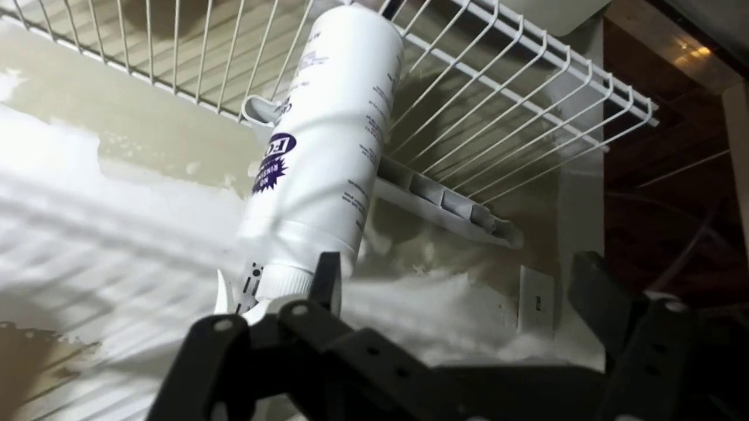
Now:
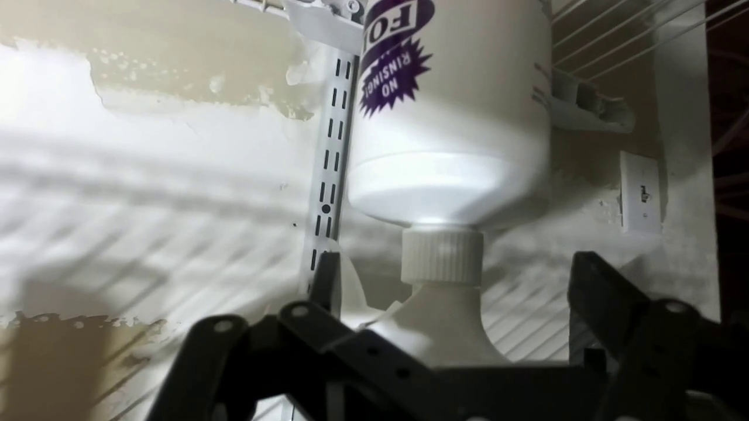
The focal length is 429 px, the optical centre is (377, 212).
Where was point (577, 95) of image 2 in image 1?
[471, 213]
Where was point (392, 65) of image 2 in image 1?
[268, 170]
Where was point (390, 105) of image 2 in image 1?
[261, 191]
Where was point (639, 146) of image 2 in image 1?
[538, 264]
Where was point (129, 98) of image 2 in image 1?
[122, 168]
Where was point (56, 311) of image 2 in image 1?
[15, 321]
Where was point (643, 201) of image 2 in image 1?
[538, 309]
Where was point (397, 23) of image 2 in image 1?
[277, 148]
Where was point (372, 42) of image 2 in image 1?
[265, 156]
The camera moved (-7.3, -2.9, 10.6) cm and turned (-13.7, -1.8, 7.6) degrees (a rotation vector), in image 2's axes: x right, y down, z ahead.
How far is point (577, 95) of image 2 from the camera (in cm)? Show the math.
Match in image 1: (471, 213)
Lens distortion: small
With the camera's turn undone = (471, 213) rotated by (13.7, 1.8, -7.6) degrees = (481, 94)
Shift in x = 481 − 577 = -96 px
Pixels from centre = 481 − 377 = 104 px
Depth = (focal length × move right − pixels from centre × move ahead) / shift = (429 × (-7.3) − 104 × 10.6) / (-96) = (-3131.7 − 1102.4) / (-96) = -4234.1 / (-96) = 44.1 cm
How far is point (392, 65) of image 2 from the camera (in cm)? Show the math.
Match in image 1: (268, 170)
Lens distortion: small
With the camera's turn undone = (268, 170) rotated by (13.7, 1.8, -7.6) degrees = (265, 78)
Shift in x = 265 − 392 = -127 px
Pixels from centre = 265 − 377 = -112 px
Depth = (focal length × move right − pixels from centre × move ahead) / shift = (429 × (-7.3) − (-112) × 10.6) / (-127) = (-3131.7 − (-1187.2)) / (-127) = -1944.5 / (-127) = 15.3 cm
